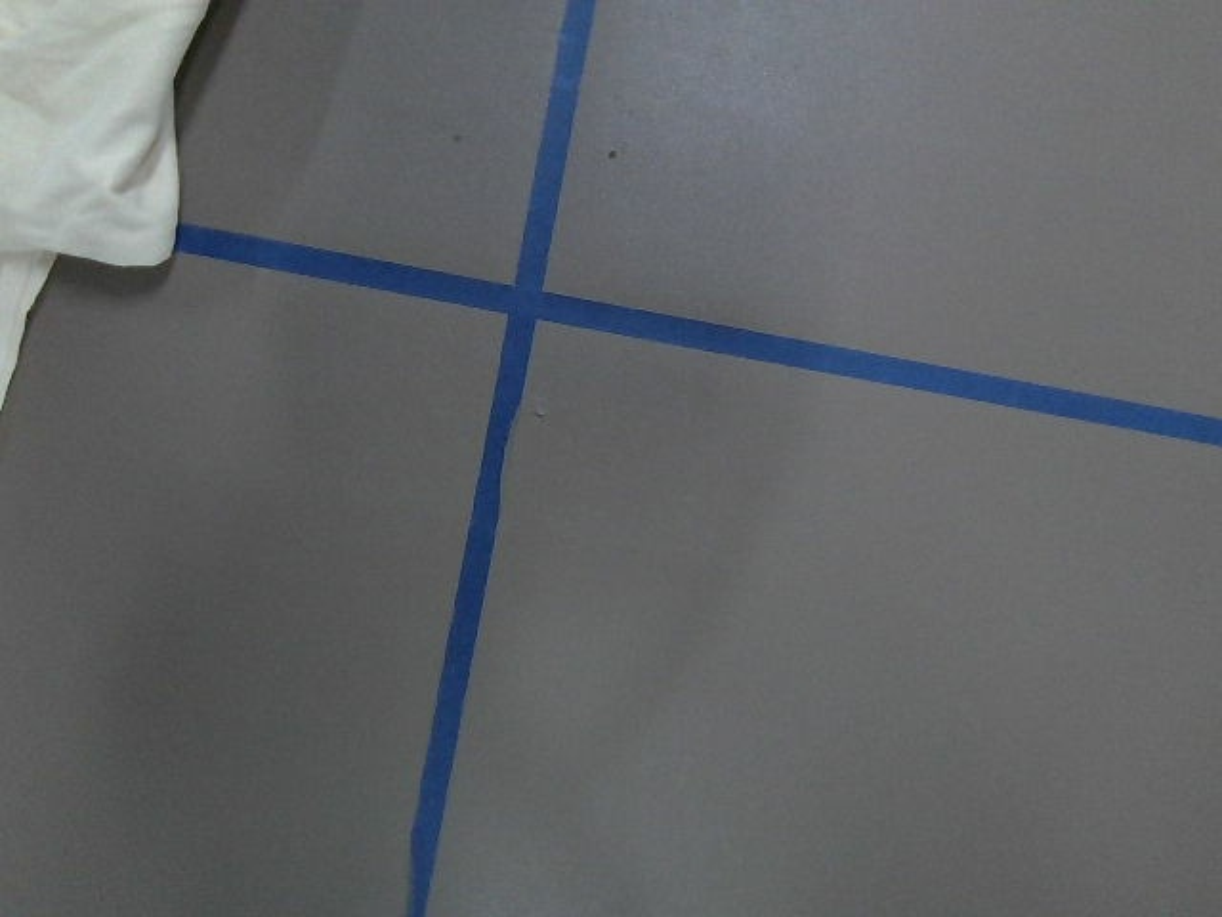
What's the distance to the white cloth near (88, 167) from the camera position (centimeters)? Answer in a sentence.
The white cloth near (88, 167) sits 27 cm from the camera.
